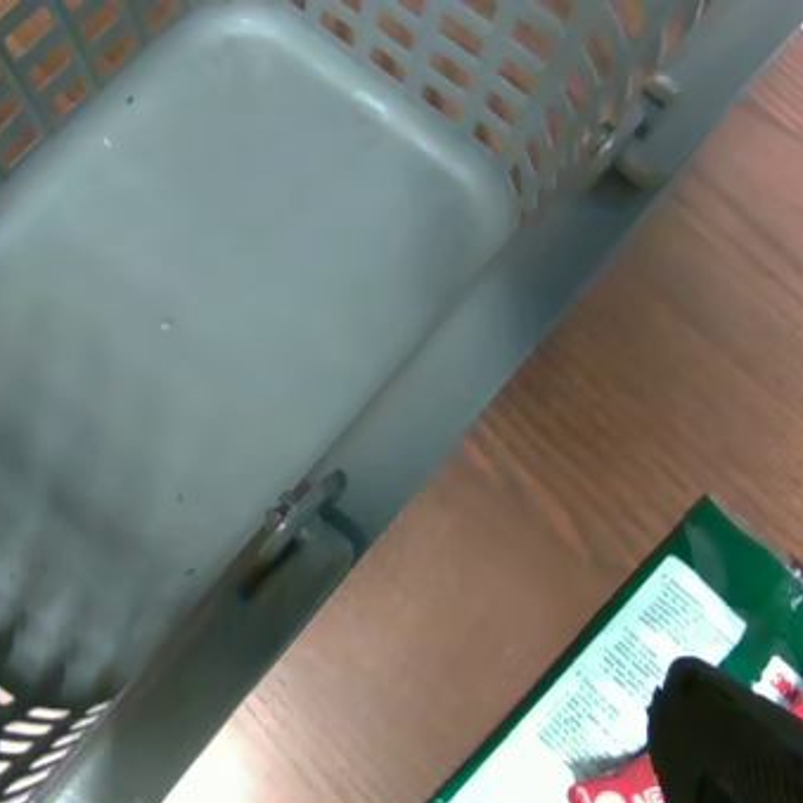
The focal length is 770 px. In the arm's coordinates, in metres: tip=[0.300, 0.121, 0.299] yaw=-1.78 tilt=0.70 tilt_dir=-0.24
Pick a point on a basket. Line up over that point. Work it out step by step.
Basket: pixel (36, 439)
Spot straight below the gripper: (297, 636)
Gap right in the picture ≈ -0.141 m
Gap up in the picture ≈ 0.100 m
Picture right, in the arm's axes = (cos(yaw), sin(yaw)) = (cos(-1.78), sin(-1.78)) = (-0.208, -0.978)
Picture up, in the arm's axes = (-sin(yaw), cos(yaw)) = (0.978, -0.208)
Move = gap right · picture right + gap up · picture up = -0.141 · (-0.208, -0.978) + 0.100 · (0.978, -0.208) = (0.127, 0.117) m
Target = tip + move = (0.300, 0.121) + (0.127, 0.117) = (0.427, 0.238) m
Distance to move = √(0.127² + 0.117²) = 0.173 m
Lined up to begin with (within 0.02 m)? 0.173 ≥ 0.02, so no
